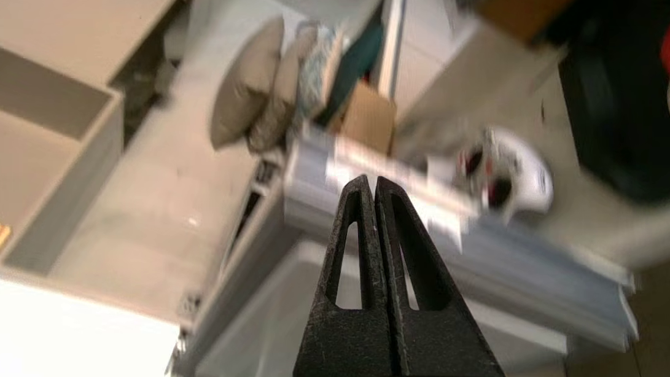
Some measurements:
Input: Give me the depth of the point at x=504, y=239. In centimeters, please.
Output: 34.5cm.
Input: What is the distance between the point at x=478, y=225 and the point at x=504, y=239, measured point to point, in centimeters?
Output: 2.9cm.
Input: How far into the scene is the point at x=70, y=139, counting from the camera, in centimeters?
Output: 138.7cm.
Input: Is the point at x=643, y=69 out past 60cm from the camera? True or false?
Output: False.
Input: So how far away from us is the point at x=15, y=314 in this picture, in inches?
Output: 25.2in.
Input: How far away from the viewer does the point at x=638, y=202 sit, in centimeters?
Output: 35.8cm.
